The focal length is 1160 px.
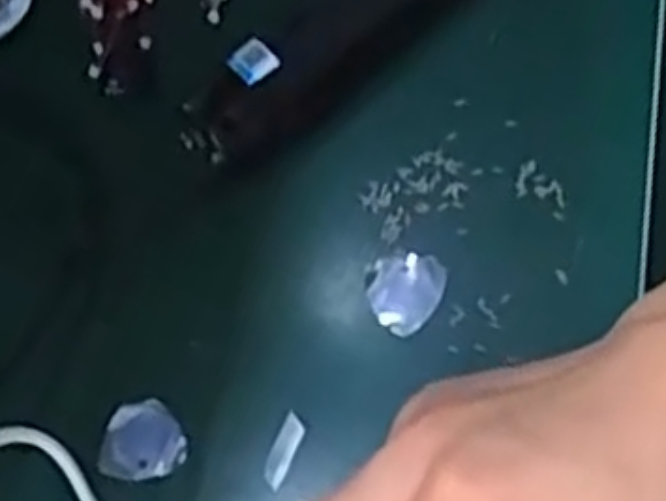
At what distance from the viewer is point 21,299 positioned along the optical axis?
18.23 inches

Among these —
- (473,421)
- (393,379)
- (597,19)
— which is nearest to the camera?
(473,421)

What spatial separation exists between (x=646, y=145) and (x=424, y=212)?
9.8 centimetres

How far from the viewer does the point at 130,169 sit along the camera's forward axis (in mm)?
476

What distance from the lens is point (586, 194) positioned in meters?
0.462

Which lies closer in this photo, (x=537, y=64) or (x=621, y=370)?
(x=621, y=370)

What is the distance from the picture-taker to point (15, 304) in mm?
462

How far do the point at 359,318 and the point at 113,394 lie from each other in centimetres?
9.8

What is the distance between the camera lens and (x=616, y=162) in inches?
18.42

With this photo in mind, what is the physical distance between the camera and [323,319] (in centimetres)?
45.3

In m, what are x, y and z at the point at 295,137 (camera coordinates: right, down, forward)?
(-0.015, -0.046, 0.476)

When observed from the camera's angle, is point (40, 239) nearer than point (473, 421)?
No

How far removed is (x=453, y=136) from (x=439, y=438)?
0.605 feet

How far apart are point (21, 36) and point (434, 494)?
0.294 meters

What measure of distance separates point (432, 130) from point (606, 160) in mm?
73

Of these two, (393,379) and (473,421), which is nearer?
(473,421)

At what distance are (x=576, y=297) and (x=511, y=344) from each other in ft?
0.104

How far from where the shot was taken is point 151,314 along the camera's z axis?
456 millimetres

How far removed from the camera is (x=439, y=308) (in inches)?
17.71

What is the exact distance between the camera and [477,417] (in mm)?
320

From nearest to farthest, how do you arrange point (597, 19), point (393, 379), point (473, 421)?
point (473, 421), point (393, 379), point (597, 19)

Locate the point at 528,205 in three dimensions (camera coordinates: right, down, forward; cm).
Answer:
(7.9, -1.8, 46.1)

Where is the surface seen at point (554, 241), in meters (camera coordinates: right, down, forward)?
(0.088, -0.004, 0.456)
